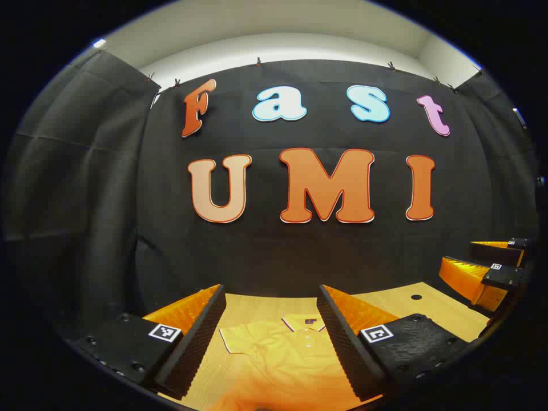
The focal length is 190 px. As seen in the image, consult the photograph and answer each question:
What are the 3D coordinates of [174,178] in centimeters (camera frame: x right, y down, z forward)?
(-48.0, -15.1, 78.0)

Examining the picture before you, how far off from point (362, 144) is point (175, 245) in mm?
981

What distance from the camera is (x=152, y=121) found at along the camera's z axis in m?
0.779

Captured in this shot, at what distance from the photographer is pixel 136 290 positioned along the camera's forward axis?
57.0 centimetres

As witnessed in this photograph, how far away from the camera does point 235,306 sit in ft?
2.148

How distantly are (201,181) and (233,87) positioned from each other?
0.583m

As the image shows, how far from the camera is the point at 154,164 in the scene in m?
0.767

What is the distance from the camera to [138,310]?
0.533 meters

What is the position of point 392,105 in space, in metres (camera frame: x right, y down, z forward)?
(0.567, -0.546, 0.605)

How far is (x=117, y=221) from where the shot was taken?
0.572m

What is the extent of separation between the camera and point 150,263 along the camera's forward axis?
0.680m

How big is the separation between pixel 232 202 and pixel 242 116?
0.451m

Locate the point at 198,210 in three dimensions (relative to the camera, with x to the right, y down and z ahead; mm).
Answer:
(-344, 24, 780)

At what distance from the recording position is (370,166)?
2.125 ft

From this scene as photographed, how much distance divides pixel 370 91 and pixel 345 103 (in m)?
0.184

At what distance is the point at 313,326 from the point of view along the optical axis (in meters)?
0.479

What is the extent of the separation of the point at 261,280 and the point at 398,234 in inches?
25.45

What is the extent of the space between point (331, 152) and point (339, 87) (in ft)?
1.326
